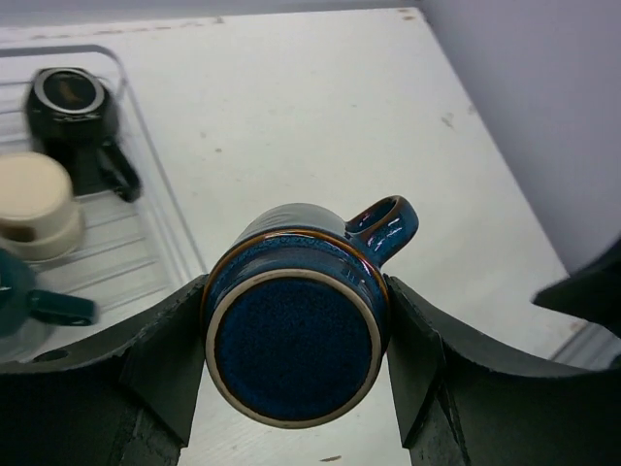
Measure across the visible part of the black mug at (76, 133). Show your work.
Physical size ~ 12.3 cm
Edge pixels: (56, 68), (95, 191)
Size in pixels = sqrt((95 - 56)**2 + (191 - 68)**2) = 129 px
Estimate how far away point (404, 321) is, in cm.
9.4
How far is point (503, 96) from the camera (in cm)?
74.8
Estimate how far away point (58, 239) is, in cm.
33.7
